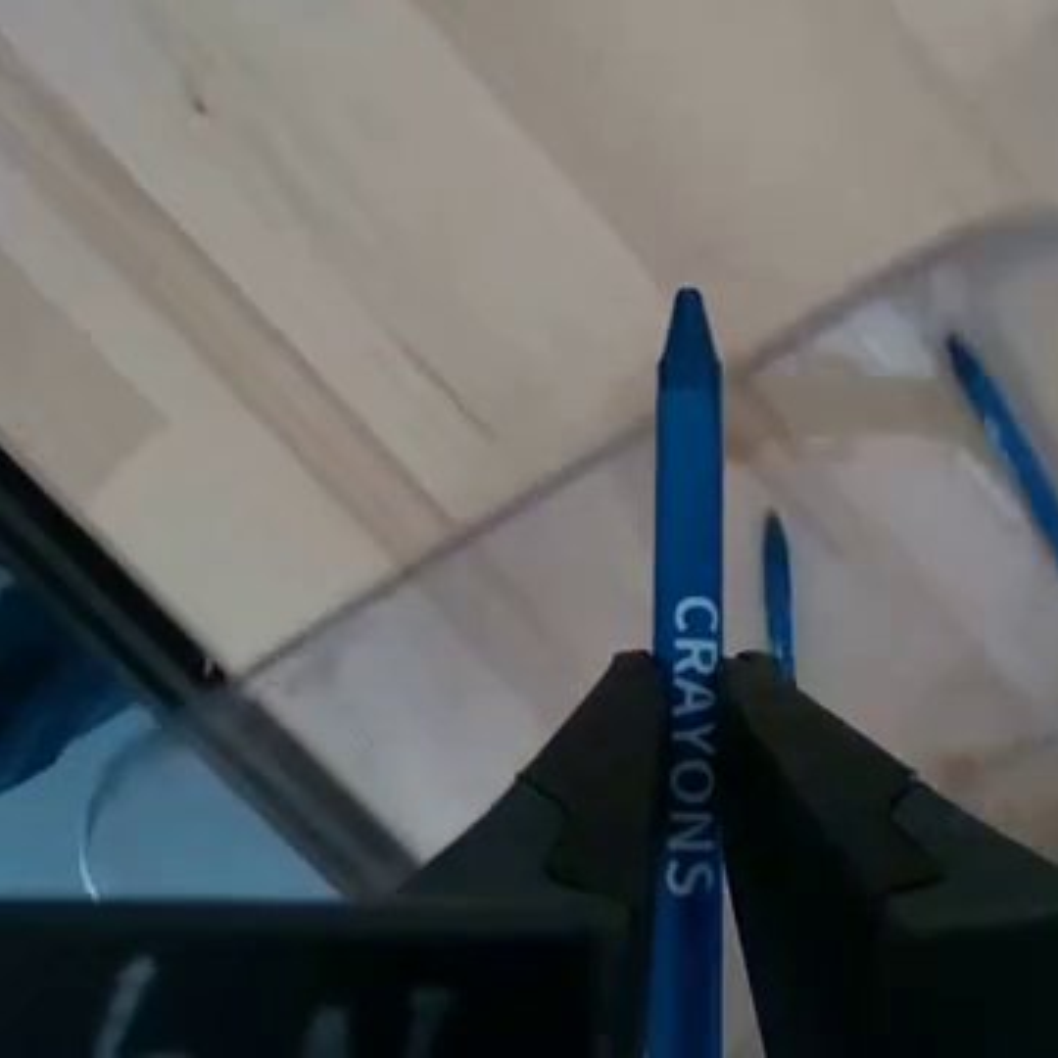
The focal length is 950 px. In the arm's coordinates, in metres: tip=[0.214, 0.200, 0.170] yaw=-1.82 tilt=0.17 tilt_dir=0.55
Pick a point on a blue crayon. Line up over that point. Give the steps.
Blue crayon: pixel (686, 468)
Spot straight below the gripper: (727, 444)
Error right in the picture ≈ -0.003 m
Error up in the picture ≈ 0.026 m (as if seen from straight overhead; perspective puts the point's pixel below the landing spot)
Picture right, in the arm's axes = (cos(yaw), sin(yaw)) = (cos(-1.82), sin(-1.82)) = (-0.247, -0.969)
Picture up, in the arm's axes = (-sin(yaw), cos(yaw)) = (0.969, -0.247)
Move = error right × picture right + error up × picture up = -0.003 × (-0.247, -0.969) + 0.026 × (0.969, -0.247) = (0.026, -0.004) m
Goal = tip + move = (0.214, 0.200) + (0.026, -0.004) = (0.240, 0.196) m
Distance to move = √(0.026² + (-0.004)²) = 0.026 m
Lined up before moving (within 0.02 m)? 0.026 ≥ 0.02, so no
